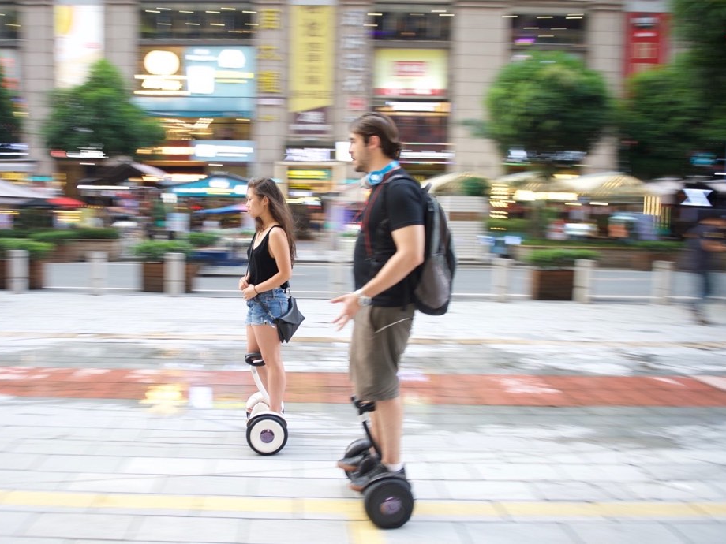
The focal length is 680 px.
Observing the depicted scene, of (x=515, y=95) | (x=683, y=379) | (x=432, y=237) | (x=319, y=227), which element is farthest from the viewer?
(x=319, y=227)

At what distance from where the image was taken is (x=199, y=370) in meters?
6.08

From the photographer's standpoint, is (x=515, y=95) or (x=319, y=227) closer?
(x=515, y=95)

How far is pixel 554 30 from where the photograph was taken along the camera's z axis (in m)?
29.7

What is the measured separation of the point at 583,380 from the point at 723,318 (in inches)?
221

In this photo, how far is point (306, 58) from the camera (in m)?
28.5

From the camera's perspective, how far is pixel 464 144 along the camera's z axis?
29.0 m

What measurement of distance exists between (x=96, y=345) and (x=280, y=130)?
23100mm

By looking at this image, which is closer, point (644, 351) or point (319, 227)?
point (644, 351)

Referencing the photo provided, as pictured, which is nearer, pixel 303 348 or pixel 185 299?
pixel 303 348

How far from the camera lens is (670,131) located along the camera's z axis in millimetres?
22026

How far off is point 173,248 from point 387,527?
9896mm

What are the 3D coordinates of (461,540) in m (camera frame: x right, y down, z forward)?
(0.44, 1.21, 3.05)

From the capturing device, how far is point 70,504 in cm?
328

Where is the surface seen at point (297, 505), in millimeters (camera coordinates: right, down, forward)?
(-324, 1163, 3356)

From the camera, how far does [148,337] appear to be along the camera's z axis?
749cm

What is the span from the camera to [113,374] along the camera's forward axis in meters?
5.81

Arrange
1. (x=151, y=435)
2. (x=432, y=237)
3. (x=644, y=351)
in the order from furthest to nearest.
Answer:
(x=644, y=351) → (x=151, y=435) → (x=432, y=237)

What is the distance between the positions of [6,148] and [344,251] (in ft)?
59.7

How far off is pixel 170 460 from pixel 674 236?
88.4 feet

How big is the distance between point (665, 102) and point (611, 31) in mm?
8599

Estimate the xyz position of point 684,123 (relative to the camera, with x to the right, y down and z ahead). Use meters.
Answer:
(10.29, -4.76, 21.67)

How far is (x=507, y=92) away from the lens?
22223mm
